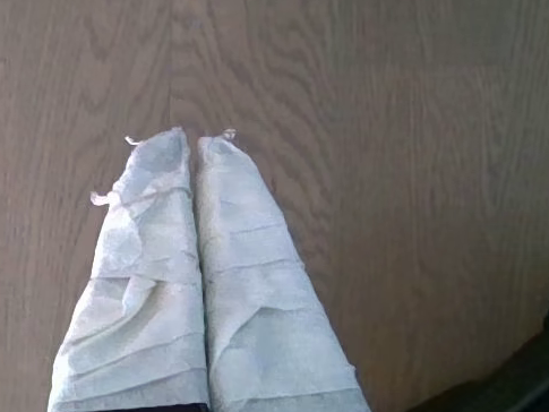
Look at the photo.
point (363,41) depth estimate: 596 mm
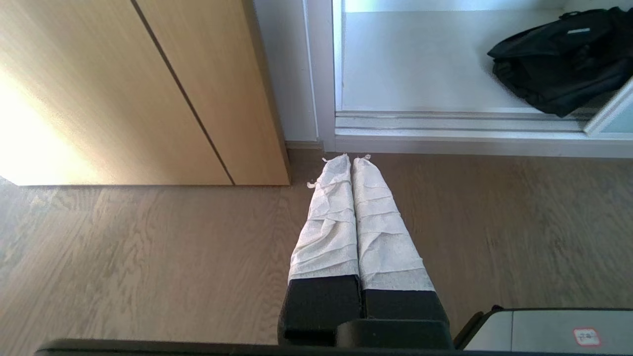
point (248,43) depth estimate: 499 mm
